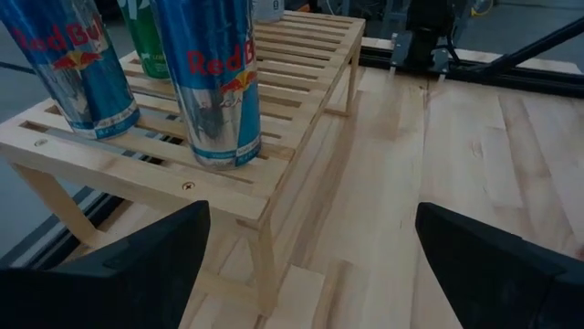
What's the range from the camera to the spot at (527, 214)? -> Approximately 390 millimeters.
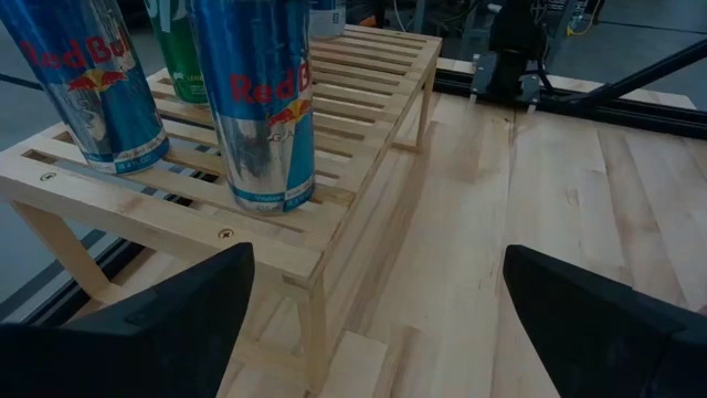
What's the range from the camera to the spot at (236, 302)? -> Approximately 93 millimeters.
